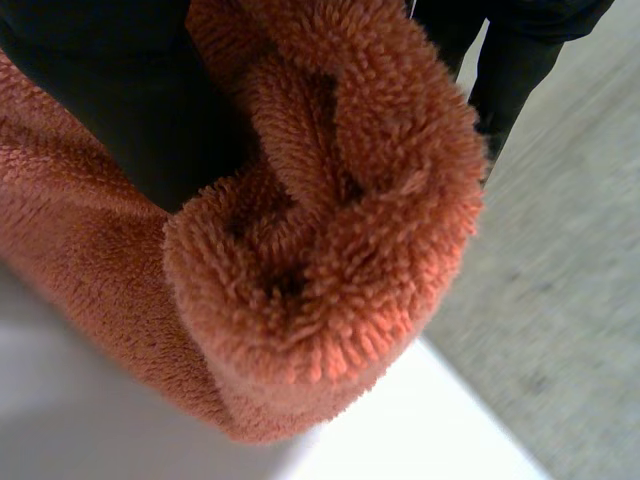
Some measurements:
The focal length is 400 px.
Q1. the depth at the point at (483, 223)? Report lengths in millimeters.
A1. Around 558 mm.

